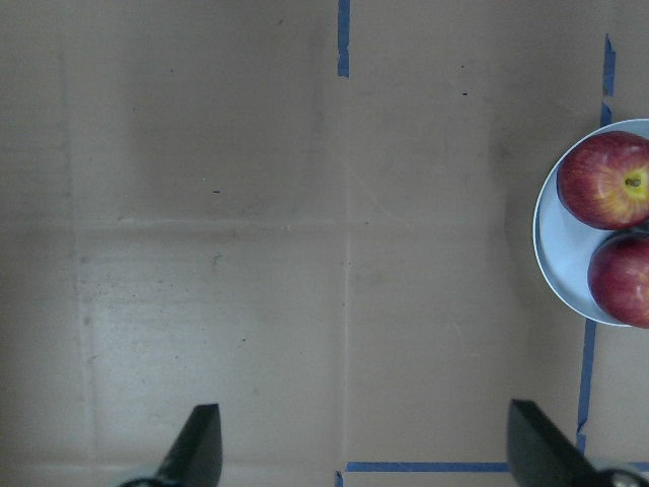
Q: is the gripper right of the plate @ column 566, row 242
True or false?
A: false
Q: How far forward along the gripper's pointing direction does the plate sit relative to the gripper's fingertips?
A: 27.1 cm
